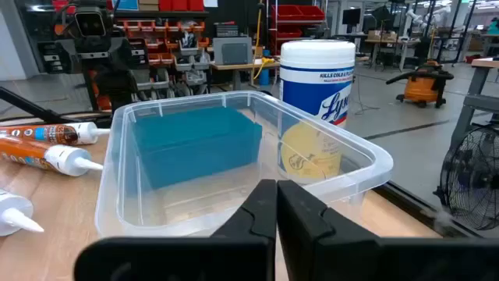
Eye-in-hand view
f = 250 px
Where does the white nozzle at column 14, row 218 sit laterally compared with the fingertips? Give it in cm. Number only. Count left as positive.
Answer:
+29.3
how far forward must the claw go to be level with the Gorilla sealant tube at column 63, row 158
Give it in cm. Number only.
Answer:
28.1
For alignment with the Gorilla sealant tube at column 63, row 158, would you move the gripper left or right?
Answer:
left
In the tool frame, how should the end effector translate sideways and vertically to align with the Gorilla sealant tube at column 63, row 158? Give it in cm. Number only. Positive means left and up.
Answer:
[+32.2, -11.6]
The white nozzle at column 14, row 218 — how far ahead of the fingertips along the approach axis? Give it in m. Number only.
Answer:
0.150
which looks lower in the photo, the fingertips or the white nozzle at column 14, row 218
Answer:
the white nozzle at column 14, row 218
